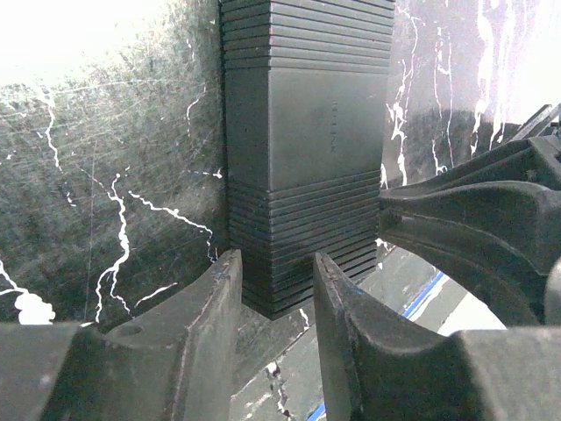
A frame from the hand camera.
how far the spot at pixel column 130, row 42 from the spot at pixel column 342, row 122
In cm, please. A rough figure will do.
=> about 8 centimeters
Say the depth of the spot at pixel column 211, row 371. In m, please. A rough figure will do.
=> about 0.07 meters
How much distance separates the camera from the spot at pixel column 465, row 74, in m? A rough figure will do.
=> about 0.26 meters
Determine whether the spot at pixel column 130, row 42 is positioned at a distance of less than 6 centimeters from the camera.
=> nope
